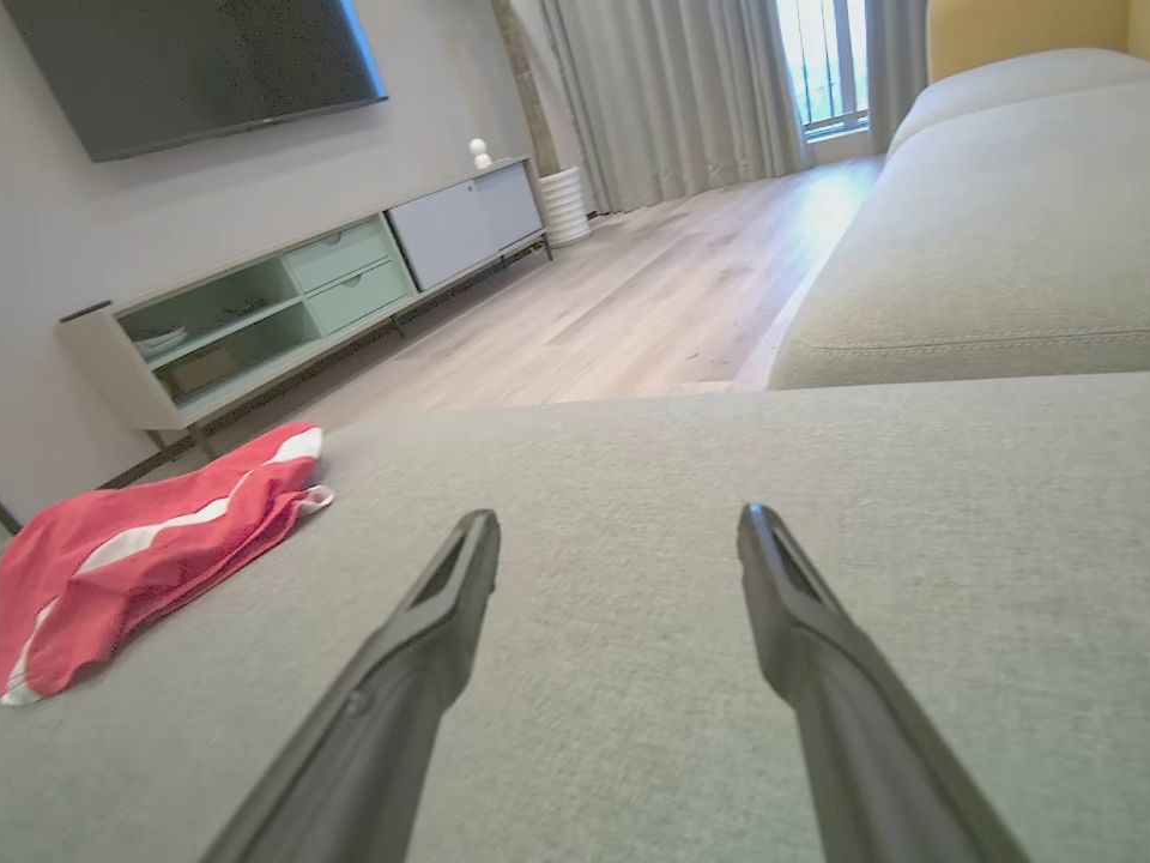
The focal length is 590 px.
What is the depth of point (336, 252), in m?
2.024
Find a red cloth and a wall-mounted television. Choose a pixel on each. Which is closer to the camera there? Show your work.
Red cloth: at (121, 553), depth ≈ 34.8 cm
Wall-mounted television: at (174, 73), depth ≈ 180.5 cm
Comparison: 34.8 < 180.5
Answer: red cloth
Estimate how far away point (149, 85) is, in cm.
175.2
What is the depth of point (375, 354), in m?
2.384
